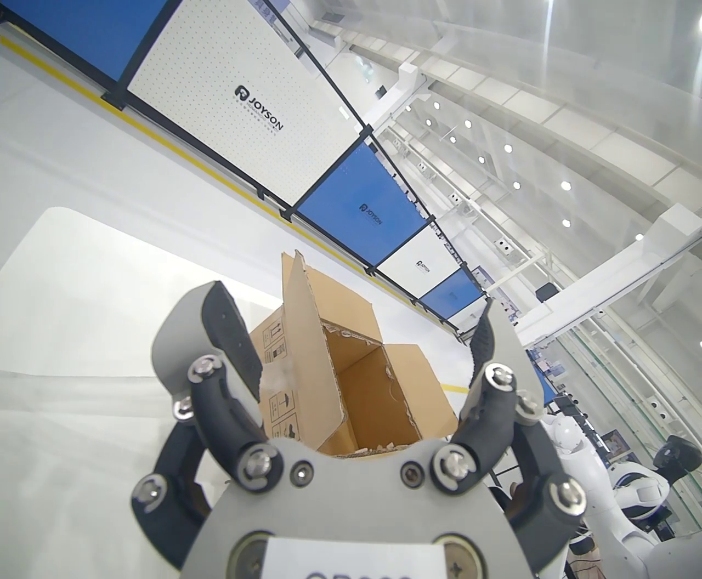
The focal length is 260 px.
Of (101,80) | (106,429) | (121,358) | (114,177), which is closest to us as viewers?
(106,429)

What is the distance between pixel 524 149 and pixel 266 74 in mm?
5725

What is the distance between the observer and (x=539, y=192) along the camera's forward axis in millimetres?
5909

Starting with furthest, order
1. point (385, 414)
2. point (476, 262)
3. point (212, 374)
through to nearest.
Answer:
1. point (476, 262)
2. point (385, 414)
3. point (212, 374)

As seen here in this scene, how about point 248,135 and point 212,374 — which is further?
point 248,135

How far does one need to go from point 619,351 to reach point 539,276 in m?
2.388

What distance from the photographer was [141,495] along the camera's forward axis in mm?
62

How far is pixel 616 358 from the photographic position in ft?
18.571

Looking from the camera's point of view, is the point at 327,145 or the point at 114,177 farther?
the point at 327,145

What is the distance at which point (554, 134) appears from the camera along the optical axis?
4564 millimetres

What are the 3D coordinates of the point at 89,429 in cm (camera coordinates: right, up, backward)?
(-30.5, -15.9, -27.4)

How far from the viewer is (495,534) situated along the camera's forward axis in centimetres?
5.0

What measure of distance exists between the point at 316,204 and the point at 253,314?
2.319 meters

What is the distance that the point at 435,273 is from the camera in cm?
403.1

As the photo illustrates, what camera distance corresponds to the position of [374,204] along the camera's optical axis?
2.907 m

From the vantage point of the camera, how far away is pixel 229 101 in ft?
6.199

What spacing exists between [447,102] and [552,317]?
18.356 feet

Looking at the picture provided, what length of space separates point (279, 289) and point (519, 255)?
20.951 ft

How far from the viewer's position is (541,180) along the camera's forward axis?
5.616 m

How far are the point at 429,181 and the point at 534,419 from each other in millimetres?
7616

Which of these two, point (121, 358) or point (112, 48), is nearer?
point (121, 358)

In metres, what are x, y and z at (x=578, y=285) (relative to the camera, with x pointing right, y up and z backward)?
(4.137, 0.067, -4.724)

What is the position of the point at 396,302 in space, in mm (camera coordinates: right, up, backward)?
(598, -196, -3875)
